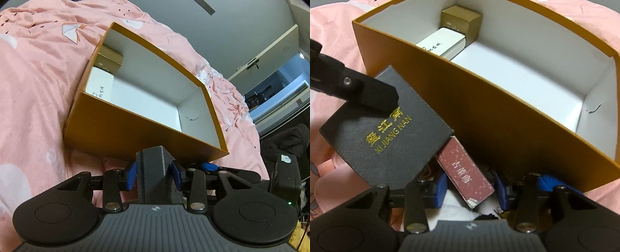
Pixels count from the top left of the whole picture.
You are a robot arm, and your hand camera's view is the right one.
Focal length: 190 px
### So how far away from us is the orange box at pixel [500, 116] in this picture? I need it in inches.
About 5 in from the camera.

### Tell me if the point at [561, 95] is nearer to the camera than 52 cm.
yes

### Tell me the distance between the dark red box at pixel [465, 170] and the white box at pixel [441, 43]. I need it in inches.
Just about 9 in.

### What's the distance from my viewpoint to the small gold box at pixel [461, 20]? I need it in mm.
It's roughly 275 mm from the lens.

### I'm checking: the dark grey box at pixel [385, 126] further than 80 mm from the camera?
yes

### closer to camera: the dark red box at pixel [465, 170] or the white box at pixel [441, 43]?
The dark red box is closer.

